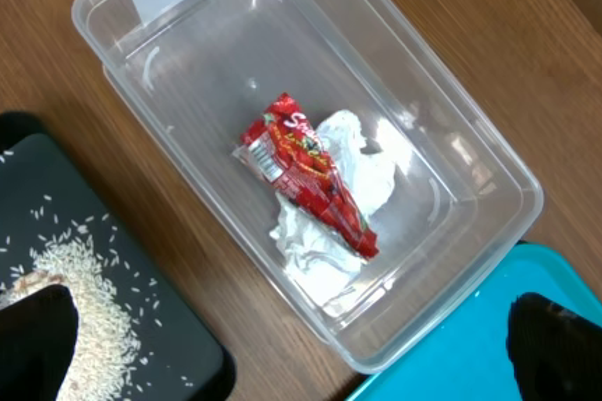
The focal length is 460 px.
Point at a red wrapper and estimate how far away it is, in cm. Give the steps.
Location: (282, 151)
Edges: (259, 120), (374, 235)
Size in the image = √((374 - 259)² + (235 - 120)²) = 163 px
True size ≈ 12.2 cm
Depth = focal length × true size / size in the image = 460 × 12.2 / 163 = 34.4 cm
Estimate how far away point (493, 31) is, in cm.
46.0
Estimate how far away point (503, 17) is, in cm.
46.5
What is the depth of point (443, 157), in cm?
40.9
